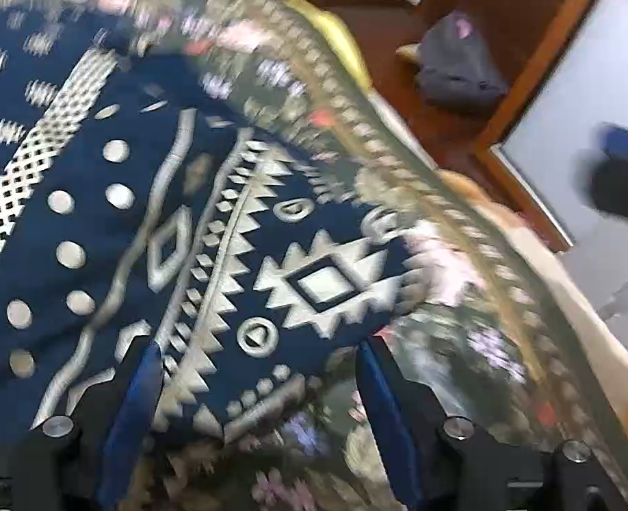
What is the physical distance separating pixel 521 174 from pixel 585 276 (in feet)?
1.726

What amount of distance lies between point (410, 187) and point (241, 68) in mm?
174

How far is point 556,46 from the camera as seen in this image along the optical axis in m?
0.924

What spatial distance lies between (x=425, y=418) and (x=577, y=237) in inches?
51.89

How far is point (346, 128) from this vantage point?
34.1 centimetres

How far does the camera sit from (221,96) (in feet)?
1.001

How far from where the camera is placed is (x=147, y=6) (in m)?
0.344

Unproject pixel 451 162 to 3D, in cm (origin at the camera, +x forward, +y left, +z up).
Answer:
(130.7, -45.6, 29.7)

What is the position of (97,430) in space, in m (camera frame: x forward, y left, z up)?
(0.071, 0.042, -0.036)

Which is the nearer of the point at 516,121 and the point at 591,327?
the point at 591,327

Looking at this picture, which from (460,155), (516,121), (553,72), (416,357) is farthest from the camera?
(460,155)

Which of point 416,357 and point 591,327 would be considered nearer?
point 416,357

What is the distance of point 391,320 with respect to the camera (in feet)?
0.719

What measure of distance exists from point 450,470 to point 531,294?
0.231 meters

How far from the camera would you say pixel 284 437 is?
182 mm

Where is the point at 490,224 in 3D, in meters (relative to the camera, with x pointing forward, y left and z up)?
(0.305, -0.137, 0.023)

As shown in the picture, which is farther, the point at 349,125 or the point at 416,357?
the point at 349,125

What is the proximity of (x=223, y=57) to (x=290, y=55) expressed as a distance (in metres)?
0.065

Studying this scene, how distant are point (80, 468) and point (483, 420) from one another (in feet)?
0.694

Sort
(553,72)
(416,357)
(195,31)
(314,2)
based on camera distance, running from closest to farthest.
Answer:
1. (416,357)
2. (195,31)
3. (553,72)
4. (314,2)

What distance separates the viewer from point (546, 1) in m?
1.308

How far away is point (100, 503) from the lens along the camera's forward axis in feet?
0.186

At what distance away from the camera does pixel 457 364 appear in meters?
0.227
